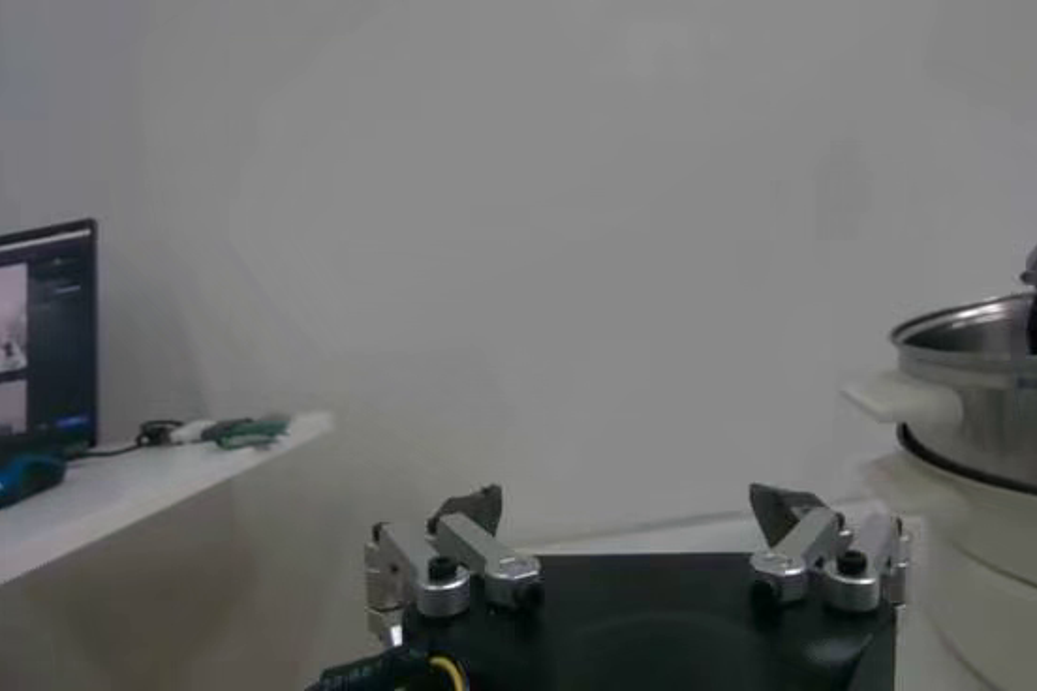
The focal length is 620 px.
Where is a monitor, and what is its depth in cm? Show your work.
Location: (40, 335)
Edges: (43, 228), (43, 429)
Apparent size = 429 - 228 = 201 px
Actual size: about 21.8 cm
Depth = focal length * actual size / apparent size = 620 * 21.8 / 201 = 67.2 cm
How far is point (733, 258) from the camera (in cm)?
67.6
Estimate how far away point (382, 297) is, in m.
0.723
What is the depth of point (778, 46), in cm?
64.3
